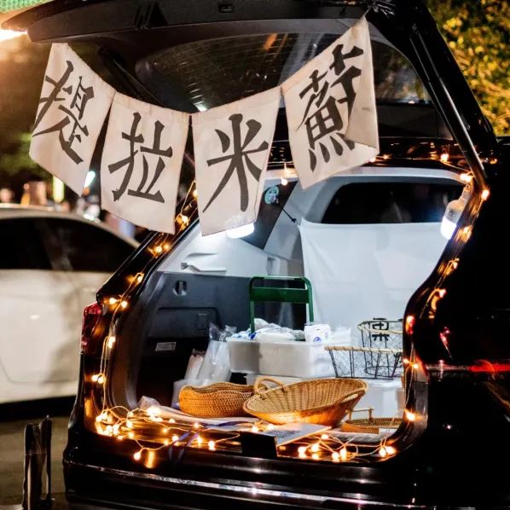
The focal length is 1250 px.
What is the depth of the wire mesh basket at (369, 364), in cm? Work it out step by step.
Edge pixels: (330, 360), (402, 365)
True size: about 34.3 cm
Apparent size = sqrt((402 - 330)^2 + (365 - 360)^2) = 72 px
Distance = focal length * true size / apparent size = 1250 * 34.3 / 72 = 595.5 cm
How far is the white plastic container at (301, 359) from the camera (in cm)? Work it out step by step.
Edge pixels: (258, 359), (331, 359)
True size: about 34.8 cm
Apparent size = 331 - 258 = 73 px
Distance = focal length * true size / apparent size = 1250 * 34.8 / 73 = 595.9 cm
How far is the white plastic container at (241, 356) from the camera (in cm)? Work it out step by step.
Edge pixels: (243, 339), (243, 374)
True size: about 16.9 cm
Apparent size = 374 - 339 = 35 px
Distance = focal length * true size / apparent size = 1250 * 16.9 / 35 = 603.6 cm
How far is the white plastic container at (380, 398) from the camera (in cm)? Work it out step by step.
Edge pixels: (353, 409), (402, 409)
True size: about 22.0 cm
Apparent size = 402 - 353 = 49 px
Distance = focal length * true size / apparent size = 1250 * 22.0 / 49 = 561.2 cm
